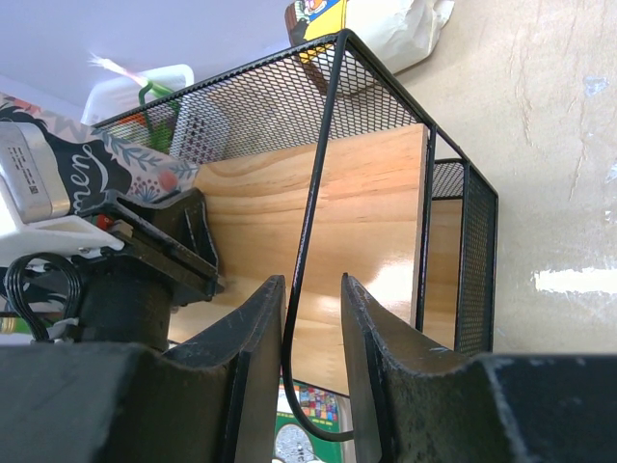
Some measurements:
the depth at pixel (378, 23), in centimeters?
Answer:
Approx. 33.8 cm
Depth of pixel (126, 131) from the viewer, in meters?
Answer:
Approx. 0.270 m
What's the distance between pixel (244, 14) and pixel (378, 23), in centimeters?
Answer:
Approx. 22.8 cm
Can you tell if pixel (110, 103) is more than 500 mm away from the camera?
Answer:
Yes
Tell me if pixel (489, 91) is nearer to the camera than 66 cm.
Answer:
Yes
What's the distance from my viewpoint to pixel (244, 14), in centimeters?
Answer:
Approx. 48.4 cm
